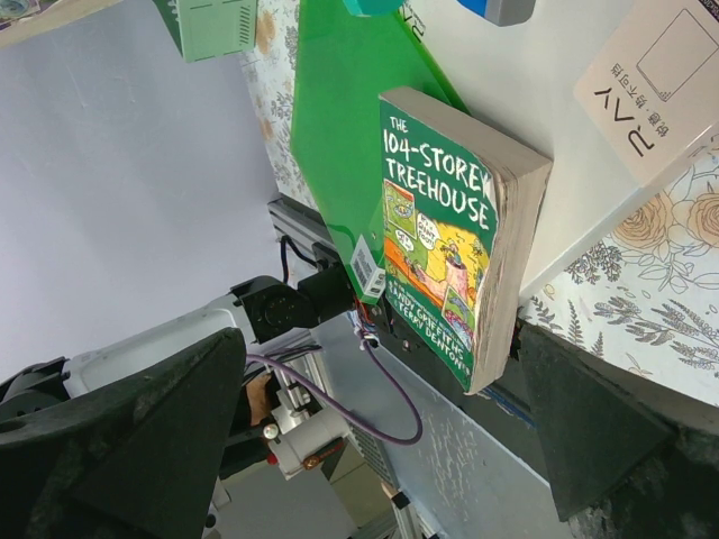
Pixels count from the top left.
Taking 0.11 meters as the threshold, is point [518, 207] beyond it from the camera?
yes
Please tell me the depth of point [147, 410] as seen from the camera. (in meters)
0.091 meters
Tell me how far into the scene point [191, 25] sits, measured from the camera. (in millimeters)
546 millimeters
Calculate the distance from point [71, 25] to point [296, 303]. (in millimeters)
496 millimeters
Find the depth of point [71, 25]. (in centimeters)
67.8 centimeters
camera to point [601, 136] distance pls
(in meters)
0.222 meters
